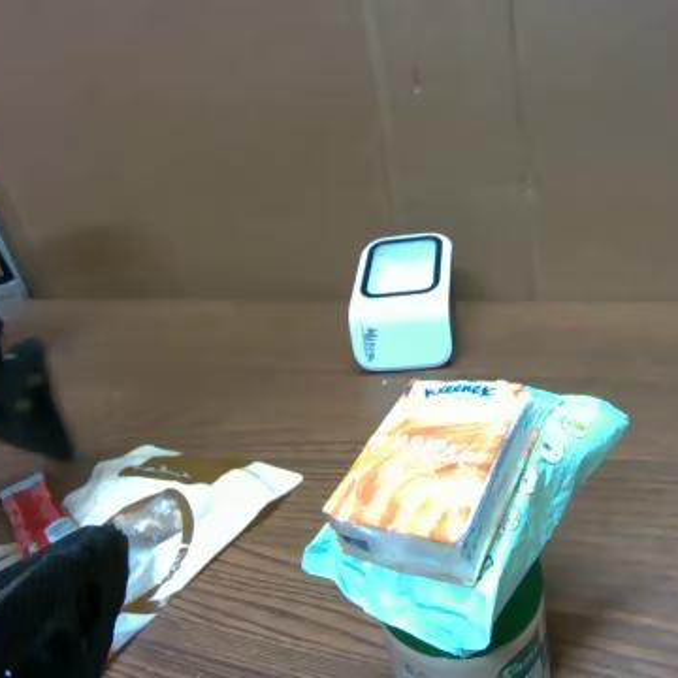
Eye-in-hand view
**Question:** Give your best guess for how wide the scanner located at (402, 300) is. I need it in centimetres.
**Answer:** ~9.2 centimetres

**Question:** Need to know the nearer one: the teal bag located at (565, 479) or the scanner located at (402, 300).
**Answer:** the teal bag

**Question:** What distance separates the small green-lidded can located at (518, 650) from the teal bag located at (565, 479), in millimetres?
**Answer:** ~64 millimetres

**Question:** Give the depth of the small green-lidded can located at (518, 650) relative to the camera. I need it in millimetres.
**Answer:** ~220 millimetres

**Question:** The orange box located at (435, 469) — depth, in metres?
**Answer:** ~0.208 metres

